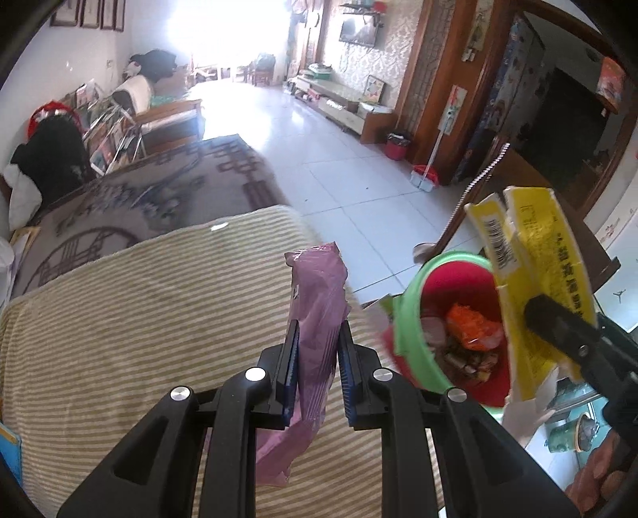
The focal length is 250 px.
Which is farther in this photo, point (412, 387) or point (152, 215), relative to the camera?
point (152, 215)

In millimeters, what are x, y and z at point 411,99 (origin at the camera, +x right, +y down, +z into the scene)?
(892, -1638, 1833)

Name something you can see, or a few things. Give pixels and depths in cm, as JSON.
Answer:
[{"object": "striped cloth", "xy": [140, 319], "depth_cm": 26.0}, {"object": "purple wrapper", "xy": [317, 319], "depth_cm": 10.8}]

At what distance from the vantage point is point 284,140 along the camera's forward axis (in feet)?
7.01

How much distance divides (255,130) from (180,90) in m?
1.20

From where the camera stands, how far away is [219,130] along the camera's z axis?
7.264 ft

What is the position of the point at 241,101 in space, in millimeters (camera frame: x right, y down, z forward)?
(-1164, -2505, 2912)

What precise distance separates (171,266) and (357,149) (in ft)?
7.45

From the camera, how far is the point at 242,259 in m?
0.34

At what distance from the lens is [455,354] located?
0.34 m

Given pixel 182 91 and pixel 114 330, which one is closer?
pixel 114 330

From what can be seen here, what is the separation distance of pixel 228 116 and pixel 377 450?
10.930 ft

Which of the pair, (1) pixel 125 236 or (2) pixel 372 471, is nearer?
(2) pixel 372 471

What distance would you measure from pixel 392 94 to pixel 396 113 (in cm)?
26.2

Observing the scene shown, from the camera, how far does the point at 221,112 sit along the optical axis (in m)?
2.55

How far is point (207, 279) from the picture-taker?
1.020 feet

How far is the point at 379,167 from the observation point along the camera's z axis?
79.24 inches

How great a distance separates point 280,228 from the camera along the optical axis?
0.38 metres
